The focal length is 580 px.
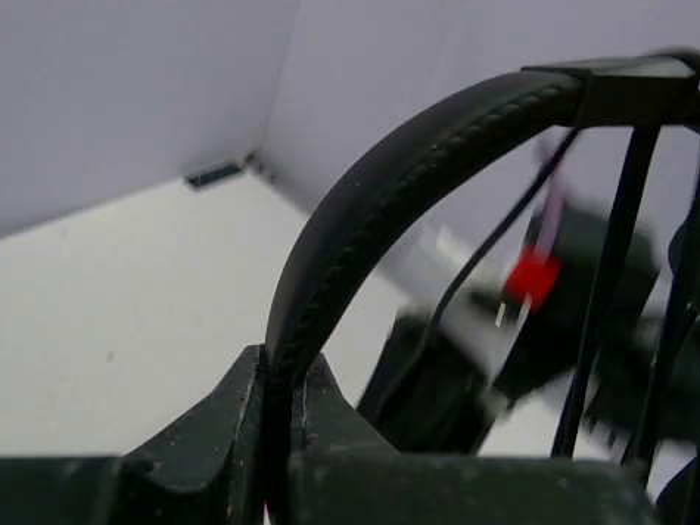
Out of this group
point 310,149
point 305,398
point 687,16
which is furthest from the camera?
point 310,149

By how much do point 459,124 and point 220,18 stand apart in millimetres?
719

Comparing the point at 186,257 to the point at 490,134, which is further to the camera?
the point at 186,257

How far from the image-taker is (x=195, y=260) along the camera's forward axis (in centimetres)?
75.3

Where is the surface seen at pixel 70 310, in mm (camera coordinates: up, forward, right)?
(-54, 630, -317)

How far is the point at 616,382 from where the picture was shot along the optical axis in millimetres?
346

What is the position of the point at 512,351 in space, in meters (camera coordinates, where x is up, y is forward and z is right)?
(-0.051, 0.331, 0.091)

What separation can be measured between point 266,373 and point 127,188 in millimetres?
753

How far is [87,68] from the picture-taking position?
0.64 m

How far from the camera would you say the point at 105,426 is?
0.54 metres

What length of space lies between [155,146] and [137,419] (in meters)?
0.40

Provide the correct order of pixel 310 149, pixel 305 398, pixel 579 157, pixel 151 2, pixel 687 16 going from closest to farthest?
pixel 305 398 → pixel 687 16 → pixel 151 2 → pixel 579 157 → pixel 310 149

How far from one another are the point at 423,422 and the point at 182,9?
59.0 centimetres

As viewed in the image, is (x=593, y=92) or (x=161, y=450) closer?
(x=161, y=450)

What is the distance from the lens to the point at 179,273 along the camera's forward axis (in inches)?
28.57

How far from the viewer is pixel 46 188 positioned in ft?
2.25

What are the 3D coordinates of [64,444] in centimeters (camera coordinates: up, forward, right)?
(-17.2, 51.8, -27.0)

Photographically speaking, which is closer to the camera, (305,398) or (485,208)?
(305,398)

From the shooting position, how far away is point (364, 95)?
2.772ft

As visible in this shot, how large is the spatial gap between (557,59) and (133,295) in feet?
1.85

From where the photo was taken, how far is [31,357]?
1.874 feet

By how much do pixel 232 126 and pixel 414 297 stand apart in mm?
385

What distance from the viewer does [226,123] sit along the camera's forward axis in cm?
88.6
